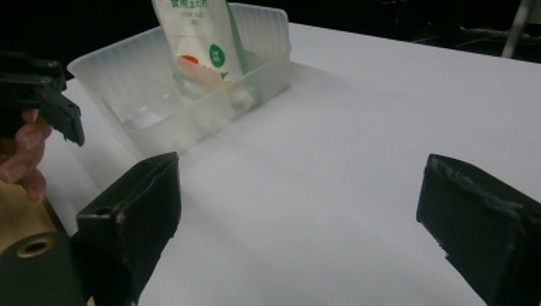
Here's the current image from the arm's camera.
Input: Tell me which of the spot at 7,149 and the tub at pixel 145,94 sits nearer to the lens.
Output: spot at 7,149
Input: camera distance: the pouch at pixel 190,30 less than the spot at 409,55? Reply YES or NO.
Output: YES
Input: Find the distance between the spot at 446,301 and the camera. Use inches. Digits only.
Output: 7.5
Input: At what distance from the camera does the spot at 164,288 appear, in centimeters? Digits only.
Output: 22.2
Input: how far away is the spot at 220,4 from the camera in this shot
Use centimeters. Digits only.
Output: 32.5
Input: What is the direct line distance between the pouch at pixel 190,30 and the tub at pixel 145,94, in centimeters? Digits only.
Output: 10.2
